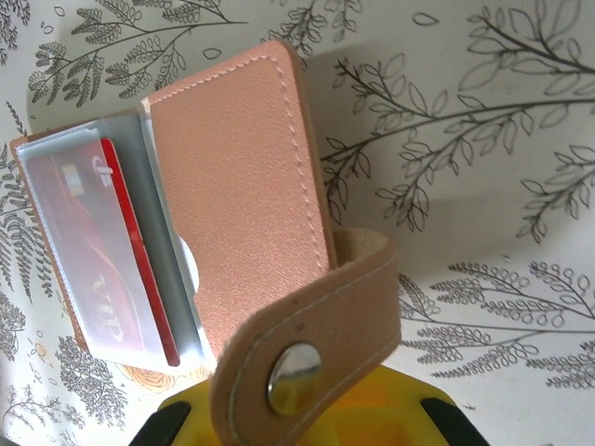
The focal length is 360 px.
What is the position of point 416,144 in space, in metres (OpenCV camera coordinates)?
(0.029, -0.020, 0.091)

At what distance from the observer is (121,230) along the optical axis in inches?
4.86

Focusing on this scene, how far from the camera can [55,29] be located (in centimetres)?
13.5

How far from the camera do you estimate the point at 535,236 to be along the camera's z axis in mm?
85

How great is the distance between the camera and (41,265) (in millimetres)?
190

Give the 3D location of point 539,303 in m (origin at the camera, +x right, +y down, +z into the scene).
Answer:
(0.059, 0.020, 0.089)

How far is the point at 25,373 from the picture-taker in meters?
0.241

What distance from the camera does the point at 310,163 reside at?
0.245 feet

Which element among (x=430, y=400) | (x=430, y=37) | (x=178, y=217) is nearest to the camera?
(x=430, y=400)

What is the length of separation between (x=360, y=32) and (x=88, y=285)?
0.128 m

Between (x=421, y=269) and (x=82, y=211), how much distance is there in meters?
0.118

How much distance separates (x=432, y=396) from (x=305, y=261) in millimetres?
36

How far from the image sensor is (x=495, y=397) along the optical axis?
0.100 m

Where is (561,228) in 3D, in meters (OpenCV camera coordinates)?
(0.060, 0.001, 0.082)

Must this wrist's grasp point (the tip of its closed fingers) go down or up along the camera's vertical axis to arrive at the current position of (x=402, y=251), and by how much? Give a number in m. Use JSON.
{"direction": "up", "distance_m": 0.028}

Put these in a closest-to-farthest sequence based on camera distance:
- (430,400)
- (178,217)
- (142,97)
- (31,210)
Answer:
(430,400) → (178,217) → (142,97) → (31,210)

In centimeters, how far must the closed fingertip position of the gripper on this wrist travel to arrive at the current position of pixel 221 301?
3.0

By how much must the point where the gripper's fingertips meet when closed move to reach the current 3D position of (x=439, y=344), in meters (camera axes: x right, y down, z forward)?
(0.039, -0.001, 0.010)

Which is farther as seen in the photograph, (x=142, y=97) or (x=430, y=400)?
(x=142, y=97)

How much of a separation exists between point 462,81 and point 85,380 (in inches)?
9.33

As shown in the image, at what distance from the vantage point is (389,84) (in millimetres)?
90

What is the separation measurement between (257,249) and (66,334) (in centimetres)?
17.3

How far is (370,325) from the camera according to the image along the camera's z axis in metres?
0.068

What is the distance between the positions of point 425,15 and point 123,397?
0.713 feet

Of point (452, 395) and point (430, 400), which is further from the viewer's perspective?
point (452, 395)

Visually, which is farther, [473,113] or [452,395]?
[452,395]

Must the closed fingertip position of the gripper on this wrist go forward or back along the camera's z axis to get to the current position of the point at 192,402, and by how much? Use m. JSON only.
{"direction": "back", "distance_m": 0.030}
